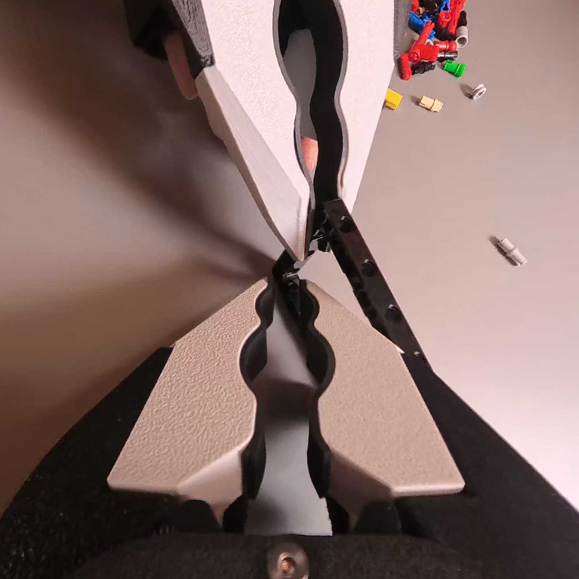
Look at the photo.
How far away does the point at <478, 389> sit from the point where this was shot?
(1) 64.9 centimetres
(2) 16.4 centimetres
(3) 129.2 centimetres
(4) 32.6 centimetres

2

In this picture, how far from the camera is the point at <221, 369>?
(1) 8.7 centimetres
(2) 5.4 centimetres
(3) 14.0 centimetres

1

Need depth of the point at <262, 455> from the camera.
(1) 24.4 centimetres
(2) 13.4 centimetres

2

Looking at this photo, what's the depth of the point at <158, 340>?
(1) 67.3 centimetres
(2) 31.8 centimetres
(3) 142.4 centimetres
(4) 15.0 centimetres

4

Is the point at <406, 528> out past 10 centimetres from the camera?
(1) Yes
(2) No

2

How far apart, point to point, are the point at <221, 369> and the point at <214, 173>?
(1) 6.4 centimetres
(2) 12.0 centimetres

2

